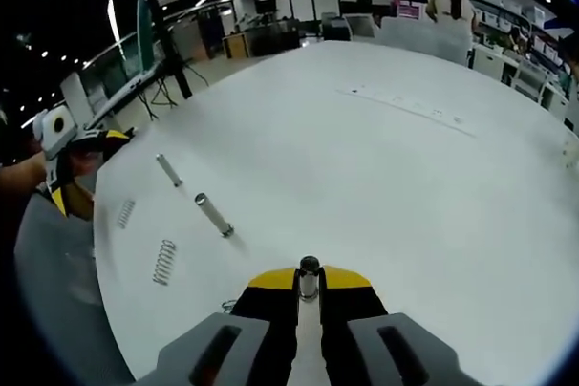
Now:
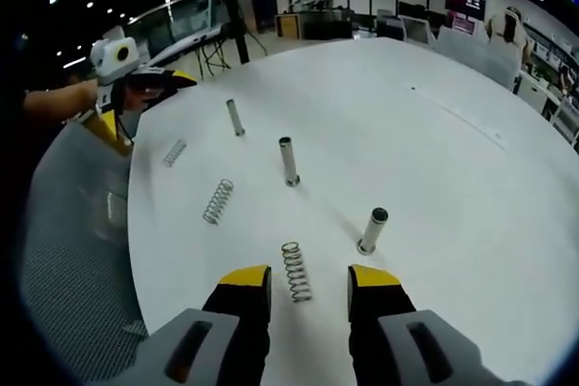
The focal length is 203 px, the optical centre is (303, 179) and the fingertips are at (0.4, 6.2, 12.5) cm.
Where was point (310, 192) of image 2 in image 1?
[246, 240]
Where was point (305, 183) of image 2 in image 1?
[239, 232]
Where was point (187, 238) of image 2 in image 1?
[146, 300]
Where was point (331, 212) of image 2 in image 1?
[269, 255]
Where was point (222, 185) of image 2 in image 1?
[164, 246]
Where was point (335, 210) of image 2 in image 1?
[274, 251]
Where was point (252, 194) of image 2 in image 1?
[193, 250]
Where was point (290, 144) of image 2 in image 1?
[209, 200]
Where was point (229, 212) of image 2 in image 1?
[175, 272]
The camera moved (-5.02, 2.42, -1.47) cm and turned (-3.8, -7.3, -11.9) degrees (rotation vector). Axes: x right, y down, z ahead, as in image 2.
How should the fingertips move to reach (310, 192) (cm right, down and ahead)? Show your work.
Match in image 1: (246, 240)
Lens distortion: too large to triangulate
Depth by eye ≈ 21.0 cm
Right of the camera = (x - centre x) × depth / focal length = (310 - 303) × 21.0 / 203 = 0.7 cm
Down from the camera = (y - centre y) × depth / focal length = (192 - 179) × 21.0 / 203 = 1.3 cm
From the fingertips = (right, down, depth) - fingertips = (0.7, 1.3, 21.0) - (0.4, 6.2, 12.5) = (0.3, -4.9, 8.5) cm
Would the fingertips close on that exact spot? no
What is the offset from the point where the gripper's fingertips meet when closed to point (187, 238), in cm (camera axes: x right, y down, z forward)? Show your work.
Match in image 1: (146, 300)
Lens distortion: too large to triangulate
Depth by eye ≈ 18.2 cm
Right of the camera ≈ -12.2 cm
Down from the camera ≈ 6.2 cm
From the fingertips = (right, down, depth) - fingertips = (-12.2, 6.2, 18.2) - (0.4, 6.2, 12.5) = (-12.6, 0.0, 5.7) cm
Would the fingertips close on that exact spot? no
